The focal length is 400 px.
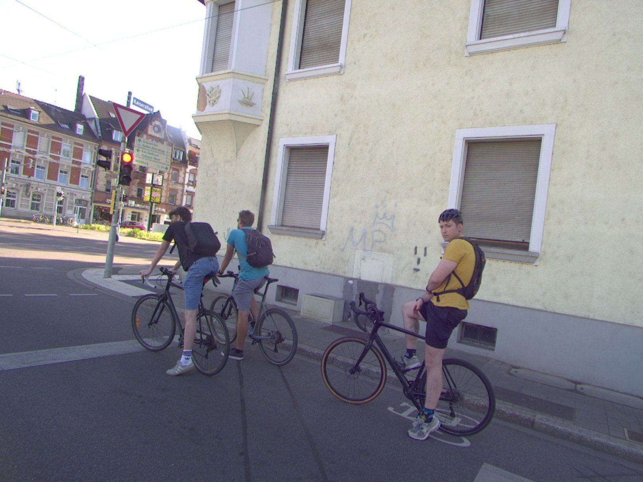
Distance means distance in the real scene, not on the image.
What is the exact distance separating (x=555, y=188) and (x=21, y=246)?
18.3 metres

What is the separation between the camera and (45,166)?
52.5 metres

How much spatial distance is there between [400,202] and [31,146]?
58.0 meters

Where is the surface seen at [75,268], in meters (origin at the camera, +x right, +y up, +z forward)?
(-7.03, -0.78, 11.88)

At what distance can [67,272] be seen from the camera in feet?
36.5

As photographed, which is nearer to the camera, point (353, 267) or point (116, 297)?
point (353, 267)

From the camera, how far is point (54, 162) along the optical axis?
52956 millimetres

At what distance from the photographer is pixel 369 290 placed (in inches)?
291

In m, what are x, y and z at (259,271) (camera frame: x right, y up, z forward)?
(-0.78, -0.37, 5.13)

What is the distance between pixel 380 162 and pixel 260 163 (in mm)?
3144

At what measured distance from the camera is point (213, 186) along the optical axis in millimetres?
10253

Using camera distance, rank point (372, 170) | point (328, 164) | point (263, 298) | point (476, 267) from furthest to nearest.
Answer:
point (328, 164)
point (372, 170)
point (263, 298)
point (476, 267)

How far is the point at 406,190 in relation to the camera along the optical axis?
23.6ft

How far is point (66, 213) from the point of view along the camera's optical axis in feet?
179

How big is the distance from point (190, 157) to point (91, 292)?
65.3 m

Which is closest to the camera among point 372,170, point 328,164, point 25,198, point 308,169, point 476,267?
point 476,267

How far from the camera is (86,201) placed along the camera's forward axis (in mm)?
56631

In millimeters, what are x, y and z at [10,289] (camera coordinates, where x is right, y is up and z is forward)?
(-5732, -874, 7741)

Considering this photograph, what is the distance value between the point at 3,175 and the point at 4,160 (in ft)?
5.04

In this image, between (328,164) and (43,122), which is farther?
(43,122)

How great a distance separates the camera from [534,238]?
233 inches

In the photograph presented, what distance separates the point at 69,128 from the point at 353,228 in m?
59.7

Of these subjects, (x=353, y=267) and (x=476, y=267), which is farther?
(x=353, y=267)
